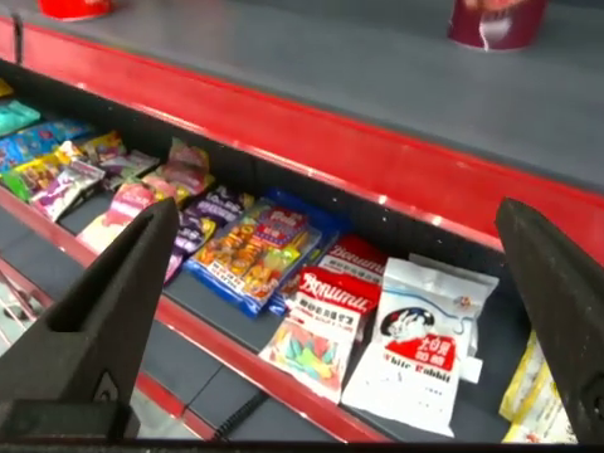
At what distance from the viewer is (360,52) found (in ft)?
1.07

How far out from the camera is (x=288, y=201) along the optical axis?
77.4 centimetres

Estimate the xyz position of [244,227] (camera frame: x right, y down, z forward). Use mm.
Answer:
(-99, 1, 730)

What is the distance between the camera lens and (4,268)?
4.298ft

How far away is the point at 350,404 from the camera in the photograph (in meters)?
0.53

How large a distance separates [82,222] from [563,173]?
0.83 metres

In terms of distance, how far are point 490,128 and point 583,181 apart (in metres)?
0.06

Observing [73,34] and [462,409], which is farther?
[462,409]

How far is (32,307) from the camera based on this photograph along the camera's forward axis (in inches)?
48.24

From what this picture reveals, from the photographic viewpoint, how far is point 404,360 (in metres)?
0.54

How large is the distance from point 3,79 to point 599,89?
1503 millimetres

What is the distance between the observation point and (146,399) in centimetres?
105.1

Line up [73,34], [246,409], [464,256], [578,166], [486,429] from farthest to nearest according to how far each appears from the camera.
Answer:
[246,409], [464,256], [486,429], [73,34], [578,166]

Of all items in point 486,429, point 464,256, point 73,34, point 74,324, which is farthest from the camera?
point 464,256

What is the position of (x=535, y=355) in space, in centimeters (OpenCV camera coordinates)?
(31.7, 17.5, 56.1)

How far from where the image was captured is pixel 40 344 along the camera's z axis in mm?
77

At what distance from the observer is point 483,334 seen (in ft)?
2.00

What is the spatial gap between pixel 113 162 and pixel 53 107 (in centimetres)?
38.1

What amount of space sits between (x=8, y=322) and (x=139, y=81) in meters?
1.25

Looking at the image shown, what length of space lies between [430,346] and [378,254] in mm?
201

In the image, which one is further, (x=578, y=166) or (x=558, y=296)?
(x=578, y=166)

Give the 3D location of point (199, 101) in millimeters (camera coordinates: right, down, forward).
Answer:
(-72, -88, 294)

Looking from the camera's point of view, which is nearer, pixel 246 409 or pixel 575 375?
pixel 575 375
